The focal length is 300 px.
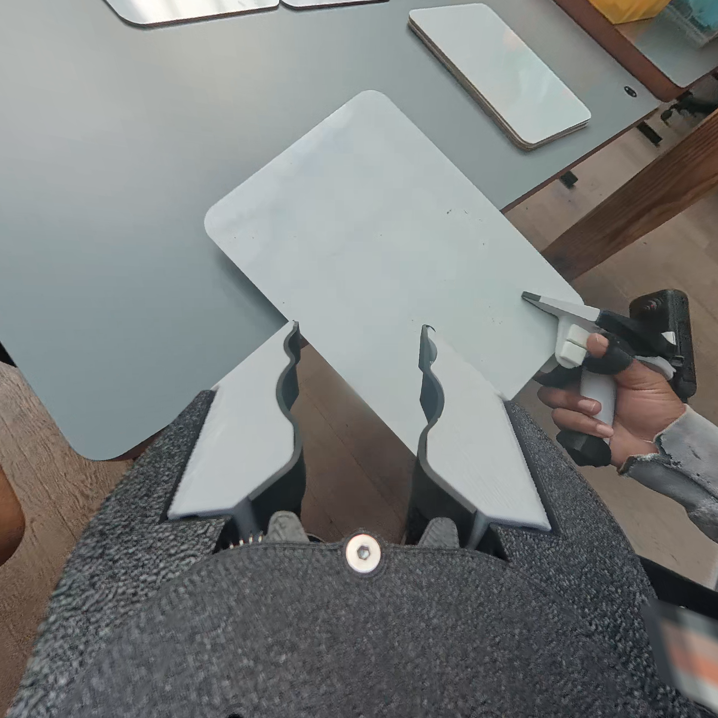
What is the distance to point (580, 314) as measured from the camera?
0.901 ft

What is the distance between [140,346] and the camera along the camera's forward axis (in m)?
0.249

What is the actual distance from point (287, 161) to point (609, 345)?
0.340 meters

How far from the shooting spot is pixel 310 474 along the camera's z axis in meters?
0.924

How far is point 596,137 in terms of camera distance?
562mm

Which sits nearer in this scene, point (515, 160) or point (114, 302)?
point (114, 302)

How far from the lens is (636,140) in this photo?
2.241 m

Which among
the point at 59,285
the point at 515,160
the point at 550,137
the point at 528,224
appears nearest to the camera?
the point at 59,285

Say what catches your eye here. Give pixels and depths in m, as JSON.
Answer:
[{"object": "grey desk", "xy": [116, 175], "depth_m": 0.292}, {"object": "thin pale-grey rounded rectangular board", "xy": [373, 241], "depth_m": 0.280}]

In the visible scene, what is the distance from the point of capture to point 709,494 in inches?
10.57

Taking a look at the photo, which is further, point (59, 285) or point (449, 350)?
point (59, 285)

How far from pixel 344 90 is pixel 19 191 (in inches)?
15.41

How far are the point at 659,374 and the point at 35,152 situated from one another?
61.2cm

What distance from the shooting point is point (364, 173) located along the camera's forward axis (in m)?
0.296

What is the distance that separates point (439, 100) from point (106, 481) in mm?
1114

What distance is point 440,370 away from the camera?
104 millimetres

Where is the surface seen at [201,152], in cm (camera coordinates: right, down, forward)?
(-17.1, -22.4, 32.6)

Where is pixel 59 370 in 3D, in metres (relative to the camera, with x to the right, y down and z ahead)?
(-0.227, 0.008, 0.228)
